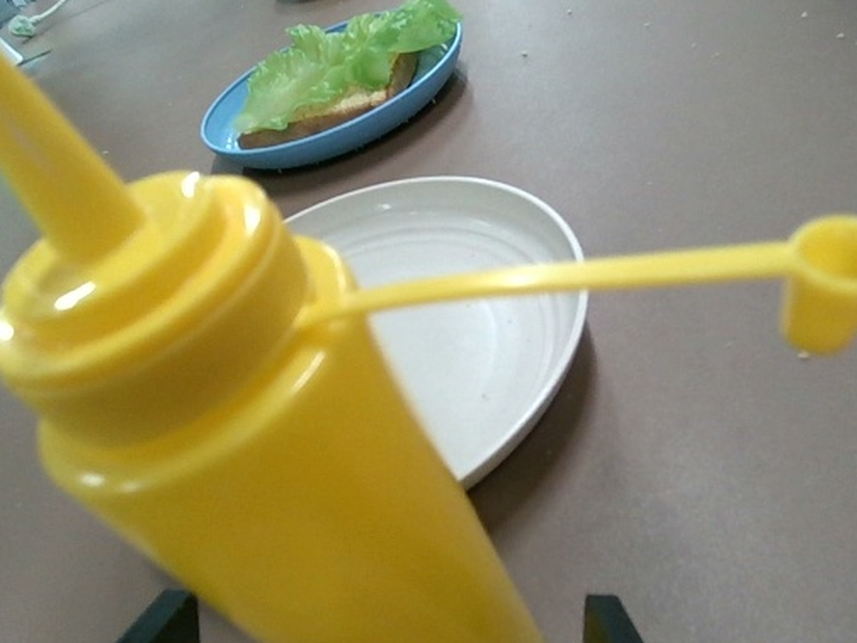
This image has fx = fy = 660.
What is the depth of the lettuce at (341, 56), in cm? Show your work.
Physical size: about 15.1 cm
Endpoints: (249, 94), (453, 10)
Size in the image = sqrt((453 - 249)^2 + (94 - 10)^2) = 221 px
Distance from the camera = focal length * physical size / size in the image = 660 * 15.1 / 221 = 45.1 cm
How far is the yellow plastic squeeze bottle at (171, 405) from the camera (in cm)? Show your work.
Physical size: about 3.9 cm
Endpoints: (90, 507), (306, 239)
Size in the image = sqrt((306 - 90)^2 + (507 - 239)^2) = 344 px
Distance from the camera = focal length * physical size / size in the image = 660 * 3.9 / 344 = 7.5 cm
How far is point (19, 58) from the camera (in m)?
0.945
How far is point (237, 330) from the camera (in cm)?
6.5
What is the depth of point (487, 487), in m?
0.214
